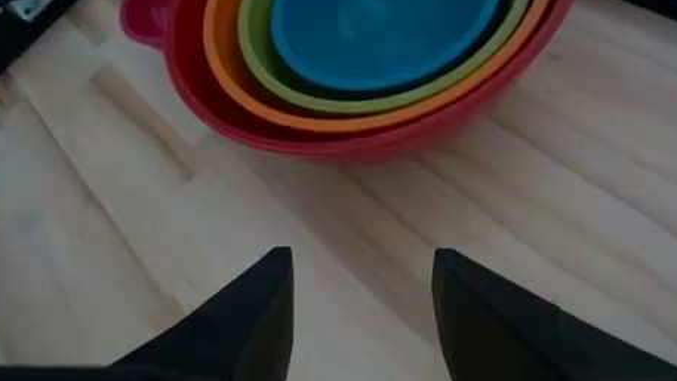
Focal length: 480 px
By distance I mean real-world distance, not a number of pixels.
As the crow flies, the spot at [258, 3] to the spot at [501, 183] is 21.7 cm.
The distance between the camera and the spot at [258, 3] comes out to 35.3 cm.
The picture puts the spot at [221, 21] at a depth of 34.2 cm.
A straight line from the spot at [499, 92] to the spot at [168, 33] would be 22.7 cm long.
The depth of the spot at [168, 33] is 33.0 cm.
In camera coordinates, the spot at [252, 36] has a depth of 34.0 cm.
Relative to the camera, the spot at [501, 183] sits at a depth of 32.8 cm.
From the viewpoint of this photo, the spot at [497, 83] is 24.1 cm away.
